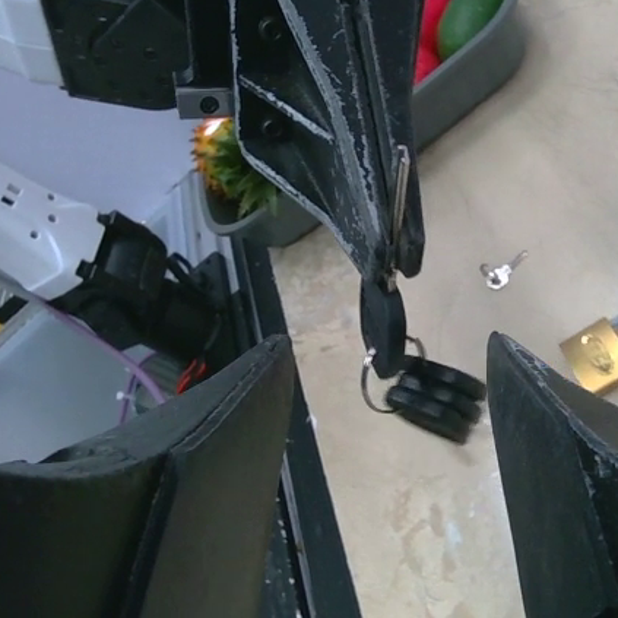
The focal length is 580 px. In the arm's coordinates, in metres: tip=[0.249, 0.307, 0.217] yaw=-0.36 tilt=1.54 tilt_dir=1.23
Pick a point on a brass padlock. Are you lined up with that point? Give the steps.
Brass padlock: at (615, 348)
Spot straight below the gripper: (387, 345)
Gap right in the image: about 0.024 m
Gap up in the image: about 0.084 m
Image right, in the arm's axes = (cos(yaw), sin(yaw)) = (cos(-0.36), sin(-0.36)) = (0.936, -0.352)
Image up, in the arm's axes = (-sin(yaw), cos(yaw)) = (0.352, 0.936)
Move = gap right * image right + gap up * image up = 0.024 * (0.936, -0.352) + 0.084 * (0.352, 0.936) = (0.052, 0.070) m
Goal = tip + move = (0.249, 0.307) + (0.052, 0.070) = (0.301, 0.377) m
Distance to move = sqrt(0.052^2 + 0.070^2) = 0.087 m
Lined up (within 0.02 m)? 0.087 >= 0.02, so no
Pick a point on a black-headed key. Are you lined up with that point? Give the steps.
Black-headed key: at (382, 311)
Spot straight below the gripper: (387, 345)
Gap right in the image: about 0.006 m
Gap up in the image: about 0.002 m
Image right, in the arm's axes = (cos(yaw), sin(yaw)) = (cos(-0.36), sin(-0.36)) = (0.936, -0.352)
Image up, in the arm's axes = (-sin(yaw), cos(yaw)) = (0.352, 0.936)
Move = gap right * image right + gap up * image up = 0.006 * (0.936, -0.352) + 0.002 * (0.352, 0.936) = (0.006, 0.000) m
Goal = tip + move = (0.249, 0.307) + (0.006, 0.000) = (0.255, 0.307) m
Distance to move = sqrt(0.006^2 + 0.000^2) = 0.006 m
Lined up (within 0.02 m)? 0.006 < 0.02, so yes
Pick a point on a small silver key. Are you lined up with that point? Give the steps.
Small silver key: at (503, 269)
Spot straight below the gripper: (387, 345)
Gap right in the image: about -0.036 m (measured parallel to the ground, though from here the point appears right of the landing spot)
Gap up in the image: about 0.168 m
Image right, in the arm's axes = (cos(yaw), sin(yaw)) = (cos(-0.36), sin(-0.36)) = (0.936, -0.352)
Image up, in the arm's axes = (-sin(yaw), cos(yaw)) = (0.352, 0.936)
Move = gap right * image right + gap up * image up = -0.036 * (0.936, -0.352) + 0.168 * (0.352, 0.936) = (0.025, 0.170) m
Goal = tip + move = (0.249, 0.307) + (0.025, 0.170) = (0.274, 0.477) m
Distance to move = sqrt(0.025^2 + 0.170^2) = 0.172 m
Lined up (within 0.02 m)? 0.172 >= 0.02, so no
